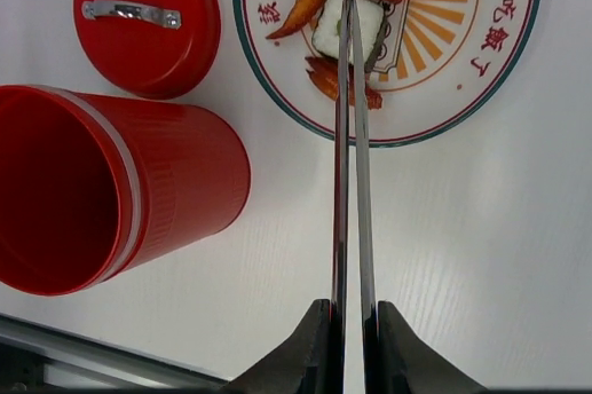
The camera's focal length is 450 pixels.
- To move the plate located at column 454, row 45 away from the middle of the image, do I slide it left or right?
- Right.
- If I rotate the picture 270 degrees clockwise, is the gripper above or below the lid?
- Above.
